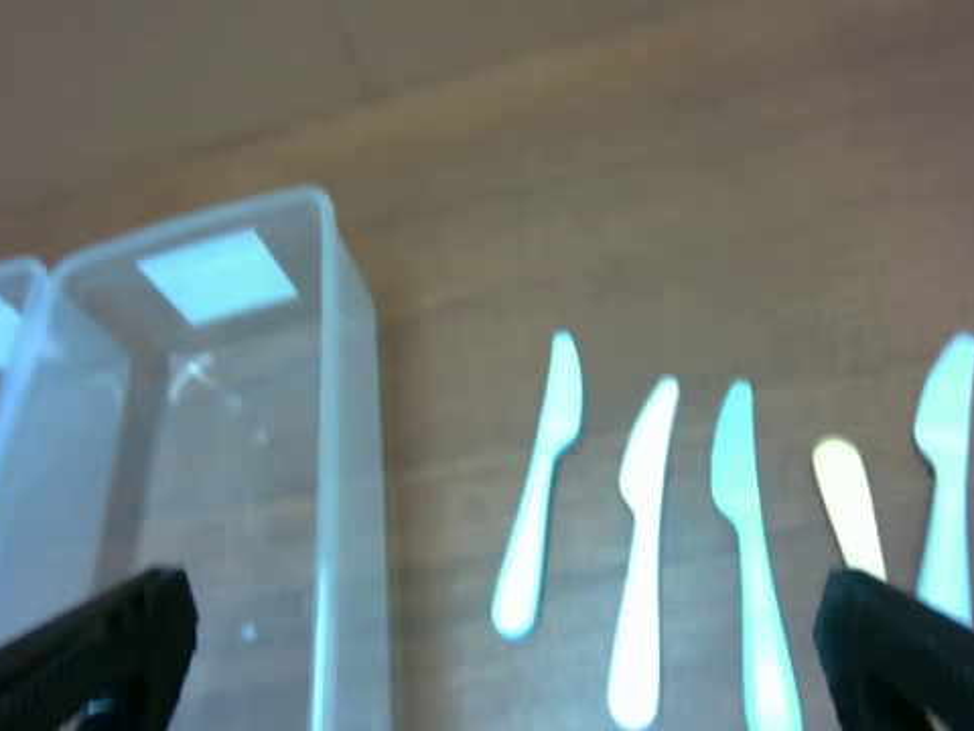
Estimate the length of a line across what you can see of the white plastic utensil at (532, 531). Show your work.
Actual span: about 16.7 cm
Opposite edges: (508, 638), (575, 347)
Apparent span = sqrt((575 - 508)^2 + (638 - 347)^2) = 299 px
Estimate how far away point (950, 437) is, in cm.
31.5
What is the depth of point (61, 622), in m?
0.07
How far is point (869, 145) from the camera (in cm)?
42.3
